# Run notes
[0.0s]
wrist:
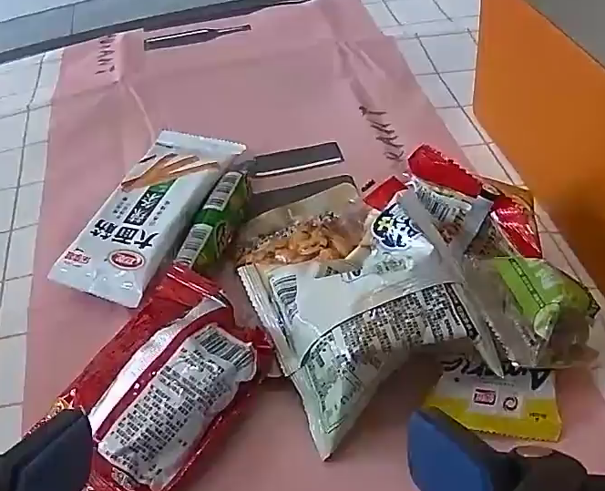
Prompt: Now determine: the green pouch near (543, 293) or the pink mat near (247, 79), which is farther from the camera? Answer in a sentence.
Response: Between the green pouch near (543, 293) and the pink mat near (247, 79), the object deeper in the scene is the pink mat.

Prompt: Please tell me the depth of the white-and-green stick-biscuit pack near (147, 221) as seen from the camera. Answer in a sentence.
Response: The z-distance from the camera to the white-and-green stick-biscuit pack near (147, 221) is 38.1 centimeters.

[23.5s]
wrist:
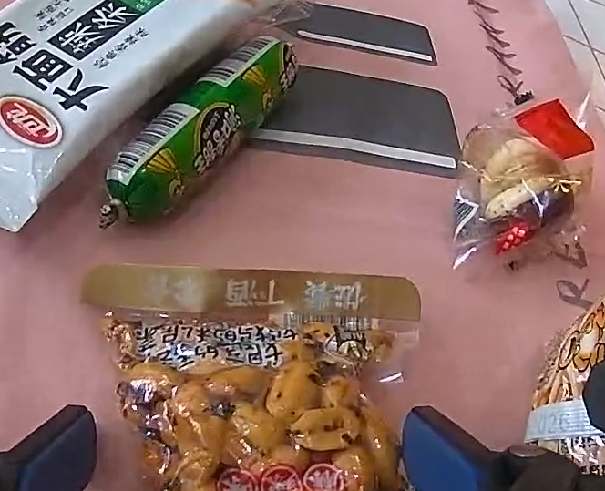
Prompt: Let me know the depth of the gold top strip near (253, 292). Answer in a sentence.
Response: The gold top strip near (253, 292) has a depth from the camera of 17.1 centimeters.

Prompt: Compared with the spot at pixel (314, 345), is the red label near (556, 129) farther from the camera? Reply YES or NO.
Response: YES

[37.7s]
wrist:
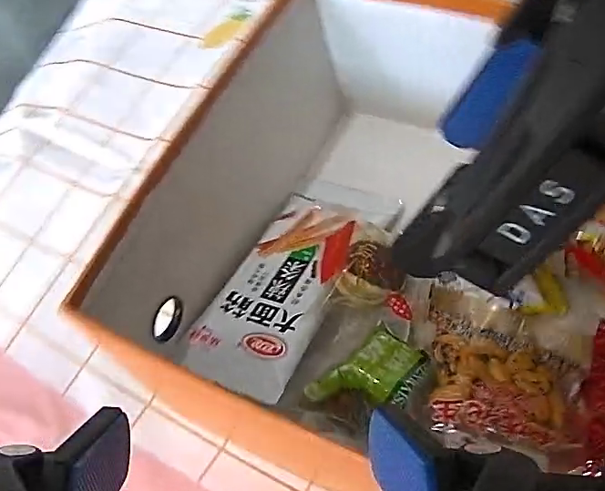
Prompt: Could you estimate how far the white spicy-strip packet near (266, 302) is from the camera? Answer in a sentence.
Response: The z-distance from the camera to the white spicy-strip packet near (266, 302) is 30.4 centimeters.

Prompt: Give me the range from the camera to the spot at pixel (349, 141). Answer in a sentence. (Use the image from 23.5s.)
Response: From where the picture was taken, the spot at pixel (349, 141) is about 23.1 centimeters away.

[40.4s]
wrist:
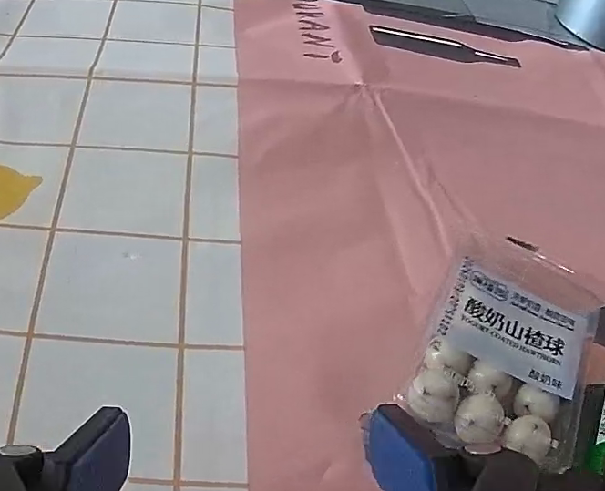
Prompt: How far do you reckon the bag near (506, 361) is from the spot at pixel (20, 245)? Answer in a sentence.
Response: The bag near (506, 361) and the spot at pixel (20, 245) are 17.2 centimeters apart.

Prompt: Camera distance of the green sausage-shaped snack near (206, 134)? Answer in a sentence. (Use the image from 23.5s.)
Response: The depth of the green sausage-shaped snack near (206, 134) is 19.0 centimeters.

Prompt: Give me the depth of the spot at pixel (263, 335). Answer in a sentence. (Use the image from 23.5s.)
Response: The camera sees the spot at pixel (263, 335) at a depth of 16.4 centimeters.

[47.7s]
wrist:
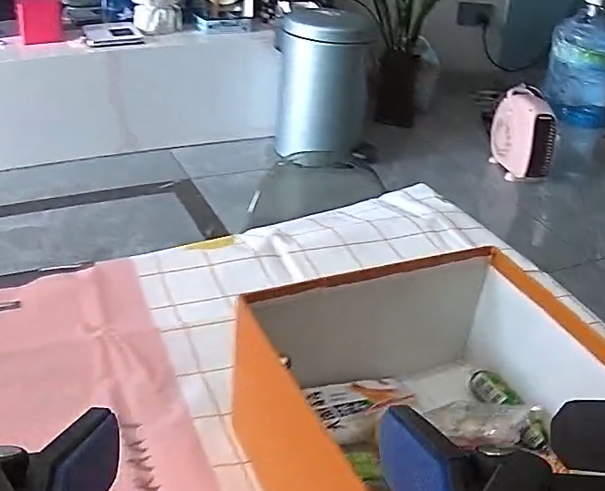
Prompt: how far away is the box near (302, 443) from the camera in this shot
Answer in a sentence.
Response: The range from the camera to the box near (302, 443) is 33.7 centimeters.

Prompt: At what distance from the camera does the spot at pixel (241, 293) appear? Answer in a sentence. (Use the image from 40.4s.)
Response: The spot at pixel (241, 293) has a depth from the camera of 23.3 centimeters.

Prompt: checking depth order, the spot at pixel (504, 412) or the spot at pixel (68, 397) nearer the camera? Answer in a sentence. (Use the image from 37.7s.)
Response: Comparing how far the spot at pixel (504, 412) and the spot at pixel (68, 397) are from the camera, the nearer is the spot at pixel (504, 412).

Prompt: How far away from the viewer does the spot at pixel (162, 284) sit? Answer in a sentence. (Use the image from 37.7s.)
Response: The spot at pixel (162, 284) sits 28.5 centimeters from the camera.

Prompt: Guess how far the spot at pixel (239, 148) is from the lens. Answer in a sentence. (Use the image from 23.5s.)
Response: The distance between the lens and the spot at pixel (239, 148) is 21.5 centimeters.

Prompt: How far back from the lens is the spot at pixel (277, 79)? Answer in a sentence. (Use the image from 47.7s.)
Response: Judging by eye, the spot at pixel (277, 79) is 189.0 centimeters from the camera.

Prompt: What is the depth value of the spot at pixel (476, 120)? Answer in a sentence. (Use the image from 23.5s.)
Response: Looking through the camera, the spot at pixel (476, 120) is about 25.9 centimeters away.

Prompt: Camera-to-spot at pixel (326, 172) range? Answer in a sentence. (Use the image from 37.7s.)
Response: Along the camera's viewing axis, the spot at pixel (326, 172) is 36.3 centimeters out.

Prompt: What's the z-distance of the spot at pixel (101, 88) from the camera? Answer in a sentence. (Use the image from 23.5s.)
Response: The spot at pixel (101, 88) appears at a camera distance of 17.6 centimeters.

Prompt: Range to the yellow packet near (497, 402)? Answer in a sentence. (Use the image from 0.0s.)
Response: Along the camera's viewing axis, the yellow packet near (497, 402) is 30.4 centimeters out.

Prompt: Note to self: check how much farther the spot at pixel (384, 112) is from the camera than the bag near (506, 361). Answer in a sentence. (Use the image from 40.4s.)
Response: From the camera, the spot at pixel (384, 112) is more distant than the bag near (506, 361) by 11.8 centimeters.

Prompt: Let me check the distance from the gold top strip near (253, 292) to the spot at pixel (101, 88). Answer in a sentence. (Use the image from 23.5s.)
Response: In the real scene, the gold top strip near (253, 292) and the spot at pixel (101, 88) are separated by 6.9 centimeters, point to point.

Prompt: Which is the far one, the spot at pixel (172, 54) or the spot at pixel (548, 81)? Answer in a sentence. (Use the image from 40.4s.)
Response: Of the spot at pixel (172, 54) and the spot at pixel (548, 81), the one with the larger depth is the spot at pixel (548, 81).

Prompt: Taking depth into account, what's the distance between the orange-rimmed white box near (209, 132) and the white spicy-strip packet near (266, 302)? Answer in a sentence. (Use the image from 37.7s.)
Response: Going straight from the orange-rimmed white box near (209, 132) to the white spicy-strip packet near (266, 302) covers 8.0 centimeters.

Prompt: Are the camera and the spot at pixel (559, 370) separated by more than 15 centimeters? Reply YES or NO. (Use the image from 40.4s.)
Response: YES

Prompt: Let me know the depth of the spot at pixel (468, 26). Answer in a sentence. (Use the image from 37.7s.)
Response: The image puts the spot at pixel (468, 26) at a depth of 30.9 centimeters.

